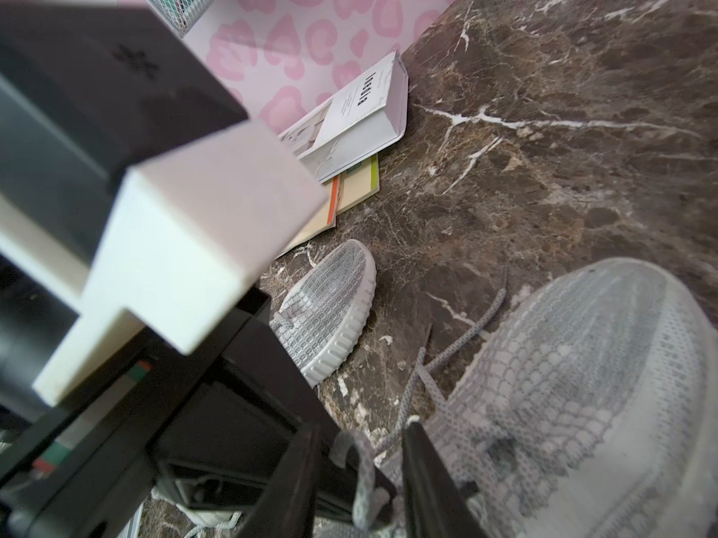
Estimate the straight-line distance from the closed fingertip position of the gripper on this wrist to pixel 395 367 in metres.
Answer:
0.136

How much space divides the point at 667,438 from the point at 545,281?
0.098 meters

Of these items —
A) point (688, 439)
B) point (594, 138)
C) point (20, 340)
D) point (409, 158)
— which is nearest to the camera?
point (20, 340)

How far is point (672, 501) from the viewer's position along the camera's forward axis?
10.5cm

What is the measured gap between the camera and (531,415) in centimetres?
12.8

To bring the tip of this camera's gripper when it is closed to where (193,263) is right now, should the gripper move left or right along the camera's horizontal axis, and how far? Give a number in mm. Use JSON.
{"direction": "left", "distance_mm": 25}

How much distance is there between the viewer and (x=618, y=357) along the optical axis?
13.1 cm

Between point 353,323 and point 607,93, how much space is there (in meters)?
0.262

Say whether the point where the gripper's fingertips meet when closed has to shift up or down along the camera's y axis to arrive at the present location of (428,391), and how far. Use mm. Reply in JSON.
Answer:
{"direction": "down", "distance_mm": 26}

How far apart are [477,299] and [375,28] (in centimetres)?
51.5

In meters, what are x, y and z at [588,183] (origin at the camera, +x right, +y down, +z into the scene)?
(0.159, -0.055, 0.211)

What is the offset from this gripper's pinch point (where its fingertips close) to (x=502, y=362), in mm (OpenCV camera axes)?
(70, -9, 52)

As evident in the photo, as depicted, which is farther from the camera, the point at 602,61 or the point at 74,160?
the point at 602,61

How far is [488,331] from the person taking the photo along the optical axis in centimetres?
20.1

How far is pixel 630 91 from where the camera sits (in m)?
0.227

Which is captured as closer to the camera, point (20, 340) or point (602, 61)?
point (20, 340)

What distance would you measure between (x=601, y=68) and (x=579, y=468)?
0.954 feet

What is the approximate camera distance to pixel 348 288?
0.252 metres

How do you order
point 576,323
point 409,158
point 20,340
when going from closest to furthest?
point 20,340, point 576,323, point 409,158

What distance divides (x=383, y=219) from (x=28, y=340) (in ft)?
0.897

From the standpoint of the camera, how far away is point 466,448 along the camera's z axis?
12.7cm

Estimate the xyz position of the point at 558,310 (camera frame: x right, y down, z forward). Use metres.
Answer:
(0.099, 0.019, 0.151)

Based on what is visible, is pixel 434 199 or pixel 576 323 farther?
pixel 434 199

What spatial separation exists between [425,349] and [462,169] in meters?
0.168

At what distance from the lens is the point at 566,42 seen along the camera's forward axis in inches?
11.56

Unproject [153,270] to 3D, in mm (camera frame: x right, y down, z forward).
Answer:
(-34, 0, 50)

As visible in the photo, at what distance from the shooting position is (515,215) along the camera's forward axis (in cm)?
23.2
